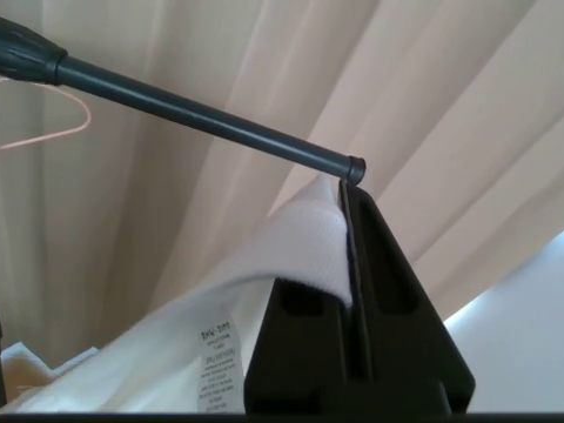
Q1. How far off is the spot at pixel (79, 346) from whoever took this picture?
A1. 46.0 inches

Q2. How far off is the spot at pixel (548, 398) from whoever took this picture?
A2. 28.9 inches

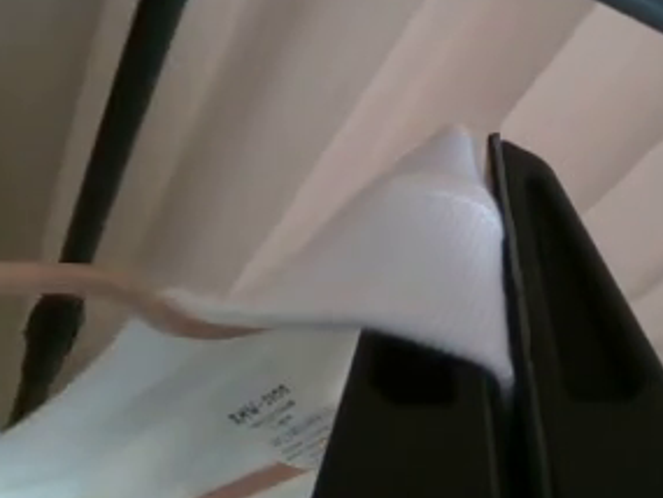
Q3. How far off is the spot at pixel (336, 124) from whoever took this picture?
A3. 30.5 inches

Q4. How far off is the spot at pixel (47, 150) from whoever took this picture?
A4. 32.6 inches

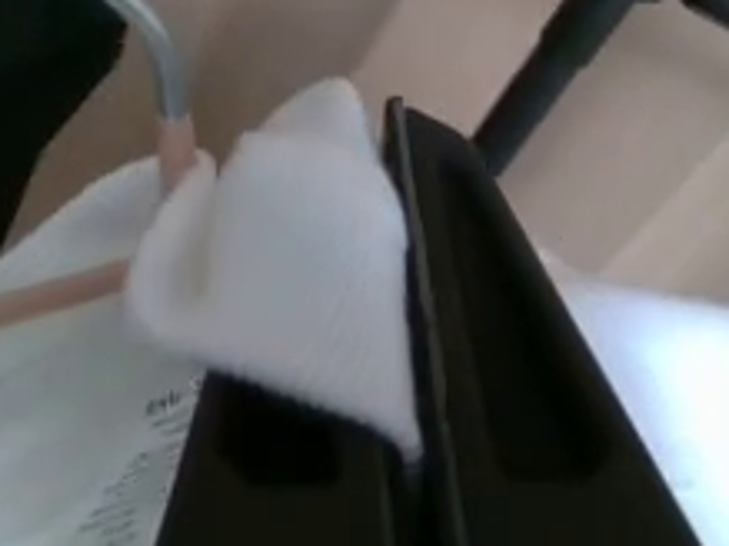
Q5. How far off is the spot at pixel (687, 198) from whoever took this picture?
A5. 31.1 inches

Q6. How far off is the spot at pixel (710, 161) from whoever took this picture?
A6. 30.2 inches

